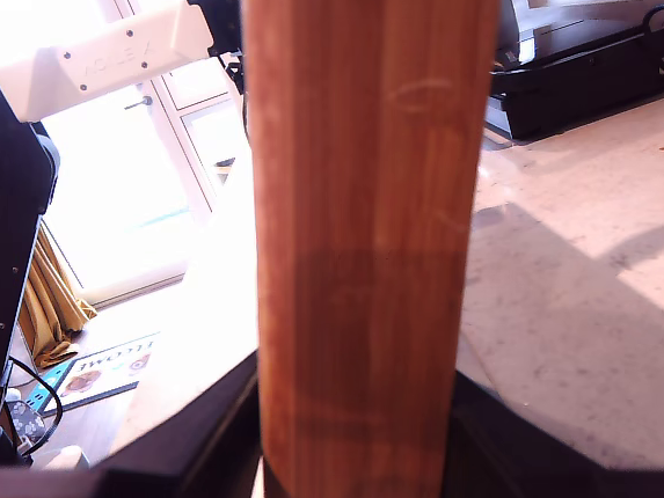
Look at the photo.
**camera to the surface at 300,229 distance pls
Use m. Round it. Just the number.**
0.09

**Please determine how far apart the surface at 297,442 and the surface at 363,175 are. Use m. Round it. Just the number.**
0.05

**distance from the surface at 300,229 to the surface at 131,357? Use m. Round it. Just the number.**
2.35

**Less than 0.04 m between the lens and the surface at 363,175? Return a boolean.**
False

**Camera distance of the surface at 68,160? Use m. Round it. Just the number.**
2.67

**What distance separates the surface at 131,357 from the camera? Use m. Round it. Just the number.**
2.24

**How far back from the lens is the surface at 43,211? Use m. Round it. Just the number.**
0.52

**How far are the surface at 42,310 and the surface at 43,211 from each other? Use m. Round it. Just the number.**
2.33

